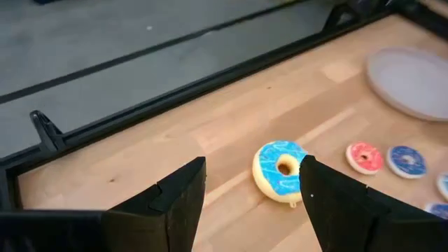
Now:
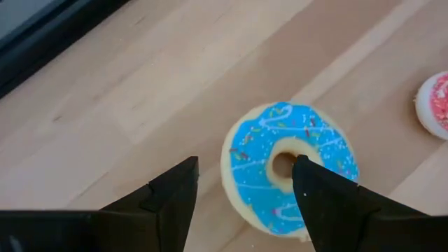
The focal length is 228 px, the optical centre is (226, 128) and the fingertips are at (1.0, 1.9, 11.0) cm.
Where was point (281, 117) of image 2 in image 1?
[283, 144]
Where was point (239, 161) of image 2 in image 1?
[263, 159]
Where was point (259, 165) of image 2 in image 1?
[272, 162]
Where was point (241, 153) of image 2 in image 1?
[264, 156]
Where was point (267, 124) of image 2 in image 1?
[277, 147]
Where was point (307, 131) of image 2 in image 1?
[295, 152]
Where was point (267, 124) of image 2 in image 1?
[276, 147]
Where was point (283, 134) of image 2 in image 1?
[284, 151]
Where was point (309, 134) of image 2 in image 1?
[296, 153]
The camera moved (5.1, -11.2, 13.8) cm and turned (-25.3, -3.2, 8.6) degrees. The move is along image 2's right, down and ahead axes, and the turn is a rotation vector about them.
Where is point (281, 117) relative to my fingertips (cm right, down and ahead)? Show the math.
Same point in image 1: (283, 144)
Lens distortion: small
Corrected for the turn = (283, 144) rotated by (25.3, 3.2, -8.6) degrees = (296, 28)
Parallax in y = 28 − 117 = -89 px
Pixels from centre = 28 − 128 = -100 px
Depth = (focal length × move down − pixels from centre × move ahead) ÷ parallax = (228 × (-11.2) − (-100) × 13.8) ÷ (-89) = (-2553.6 − (-1380)) ÷ (-89) = -1173.6 ÷ (-89) = 13.2 cm
Right of the camera = (x − centre x) × depth ÷ focal length = (281 − 226) × 13.2 ÷ 228 = 3.2 cm
Down from the camera = (y − centre y) × depth ÷ focal length = (117 − 128) × 13.2 ÷ 228 = -0.6 cm
From the fingertips = (right, down, depth) − fingertips = (3.2, -0.6, 13.2) − (1.0, 1.9, 11.0) = (2.2, -2.5, 2.2) cm
Between the fingers? no
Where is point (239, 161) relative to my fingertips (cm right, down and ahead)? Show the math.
Same point in image 1: (263, 159)
Lens distortion: small
Corrected for the turn = (263, 159) rotated by (25.3, 3.2, -8.6) degrees = (275, 49)
Parallax in y = 49 − 161 = -112 px
Pixels from centre = 49 − 128 = -79 px
Depth = (focal length × move down − pixels from centre × move ahead) ÷ parallax = (228 × (-11.2) − (-79) × 13.8) ÷ (-112) = (-2553.6 − (-1090.2)) ÷ (-112) = -1463.4 ÷ (-112) = 13.1 cm
Right of the camera = (x − centre x) × depth ÷ focal length = (239 − 226) × 13.1 ÷ 228 = 0.7 cm
Down from the camera = (y − centre y) × depth ÷ focal length = (161 − 128) × 13.1 ÷ 228 = 1.9 cm
From the fingertips = (right, down, depth) − fingertips = (0.7, 1.9, 13.1) − (1.0, 1.9, 11.0) = (-0.3, 0.0, 2.1) cm
Between the fingers? no
